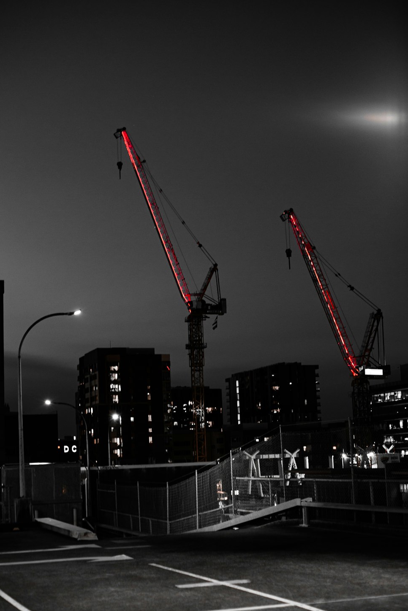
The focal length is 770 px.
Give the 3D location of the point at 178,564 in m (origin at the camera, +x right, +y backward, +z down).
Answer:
(-0.48, -14.08, 4.77)

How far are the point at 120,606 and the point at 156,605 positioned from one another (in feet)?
1.55

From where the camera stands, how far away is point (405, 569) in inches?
503

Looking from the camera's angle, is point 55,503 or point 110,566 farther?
point 55,503

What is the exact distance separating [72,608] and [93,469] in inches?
1686

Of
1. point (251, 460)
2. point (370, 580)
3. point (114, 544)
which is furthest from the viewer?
point (251, 460)

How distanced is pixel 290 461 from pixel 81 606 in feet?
83.0

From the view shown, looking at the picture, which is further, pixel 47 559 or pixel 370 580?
pixel 47 559

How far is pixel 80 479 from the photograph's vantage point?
36.2 meters

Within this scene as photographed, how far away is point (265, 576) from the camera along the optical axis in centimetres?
1230

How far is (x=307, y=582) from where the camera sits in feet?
38.0

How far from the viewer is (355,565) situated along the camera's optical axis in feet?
43.8

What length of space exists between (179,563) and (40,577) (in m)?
2.72

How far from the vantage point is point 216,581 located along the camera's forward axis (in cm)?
1191

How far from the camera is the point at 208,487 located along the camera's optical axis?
31.3 m

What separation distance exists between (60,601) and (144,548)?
20.8ft

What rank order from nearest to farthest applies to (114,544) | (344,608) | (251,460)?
(344,608)
(114,544)
(251,460)

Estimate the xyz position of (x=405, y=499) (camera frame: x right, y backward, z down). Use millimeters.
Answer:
(7601, -28931, 7329)

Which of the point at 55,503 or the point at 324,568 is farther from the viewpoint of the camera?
the point at 55,503

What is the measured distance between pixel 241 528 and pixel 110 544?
6253 millimetres

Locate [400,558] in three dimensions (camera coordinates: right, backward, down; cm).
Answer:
(361, -1411, 466)

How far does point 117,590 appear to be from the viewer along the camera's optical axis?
1118 cm

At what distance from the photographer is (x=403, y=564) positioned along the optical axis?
1327cm
